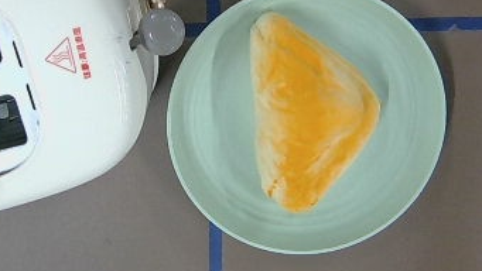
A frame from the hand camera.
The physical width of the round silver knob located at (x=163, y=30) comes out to 0.024 m.
